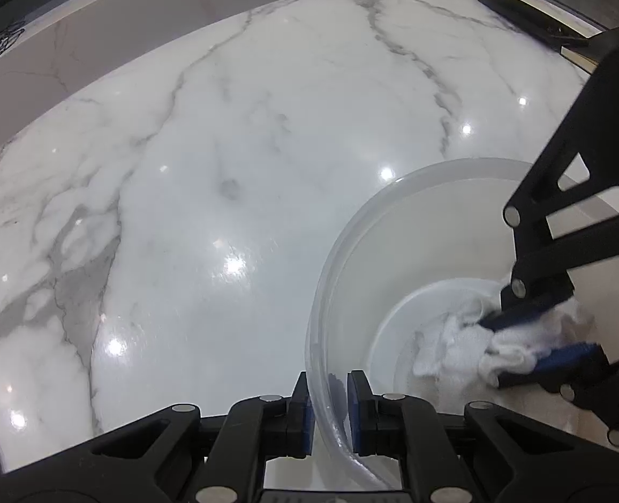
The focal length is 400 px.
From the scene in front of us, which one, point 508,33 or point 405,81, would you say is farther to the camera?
point 508,33

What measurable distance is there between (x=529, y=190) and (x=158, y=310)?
191 millimetres

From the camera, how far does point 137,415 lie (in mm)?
179

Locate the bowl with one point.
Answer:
(326, 304)

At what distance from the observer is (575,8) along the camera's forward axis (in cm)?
141.4

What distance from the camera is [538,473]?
0.055 metres

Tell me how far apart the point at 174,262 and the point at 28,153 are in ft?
0.805

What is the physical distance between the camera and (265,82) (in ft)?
1.086

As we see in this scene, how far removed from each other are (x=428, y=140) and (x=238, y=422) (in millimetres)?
248

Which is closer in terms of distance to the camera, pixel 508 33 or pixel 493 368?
pixel 493 368

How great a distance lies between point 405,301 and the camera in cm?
19.5

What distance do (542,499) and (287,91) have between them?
32.9 cm

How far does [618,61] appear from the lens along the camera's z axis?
0.069 meters

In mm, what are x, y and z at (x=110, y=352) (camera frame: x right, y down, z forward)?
(-112, 54, 200)

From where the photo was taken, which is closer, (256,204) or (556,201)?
(556,201)

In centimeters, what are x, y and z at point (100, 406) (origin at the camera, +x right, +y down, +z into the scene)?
(-11.4, 8.0, 18.2)

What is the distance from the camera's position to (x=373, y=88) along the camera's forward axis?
31.6cm

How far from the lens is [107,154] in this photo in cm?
29.7

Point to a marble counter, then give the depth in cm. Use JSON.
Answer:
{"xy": [198, 186], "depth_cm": 26.3}
